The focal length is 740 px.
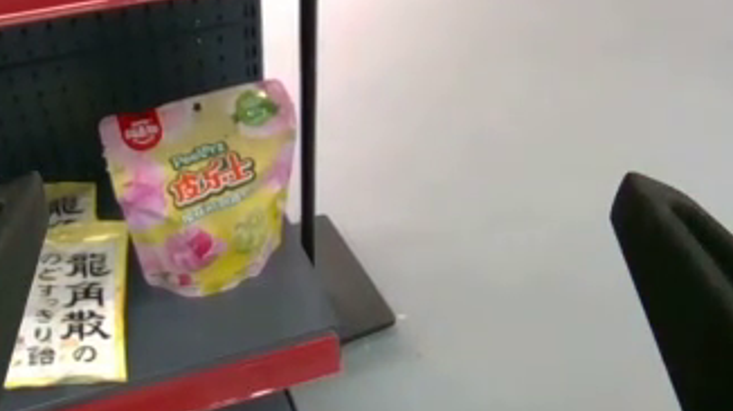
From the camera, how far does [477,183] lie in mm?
1685

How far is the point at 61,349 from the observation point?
2.102 feet

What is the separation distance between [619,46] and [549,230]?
0.764 meters

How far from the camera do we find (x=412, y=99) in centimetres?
186.3

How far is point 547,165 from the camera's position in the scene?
1.757m

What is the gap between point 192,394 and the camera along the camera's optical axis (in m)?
0.676

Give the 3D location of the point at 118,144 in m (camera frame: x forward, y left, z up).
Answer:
(0.606, 0.209, 0.051)

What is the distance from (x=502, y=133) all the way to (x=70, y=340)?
4.388ft

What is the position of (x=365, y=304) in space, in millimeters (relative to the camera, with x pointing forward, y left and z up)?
(1373, 3, -185)

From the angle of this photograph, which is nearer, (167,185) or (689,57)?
(167,185)

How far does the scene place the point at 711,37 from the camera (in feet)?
7.235

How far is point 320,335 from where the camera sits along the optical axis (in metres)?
0.717

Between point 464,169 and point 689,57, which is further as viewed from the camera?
point 689,57

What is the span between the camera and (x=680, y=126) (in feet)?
6.272

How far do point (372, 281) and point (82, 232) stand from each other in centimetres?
73.4

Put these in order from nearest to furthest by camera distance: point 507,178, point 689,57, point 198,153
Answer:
point 198,153 → point 507,178 → point 689,57

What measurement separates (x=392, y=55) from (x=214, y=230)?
1.376 metres

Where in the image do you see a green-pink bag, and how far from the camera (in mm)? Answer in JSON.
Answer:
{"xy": [205, 192], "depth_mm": 662}
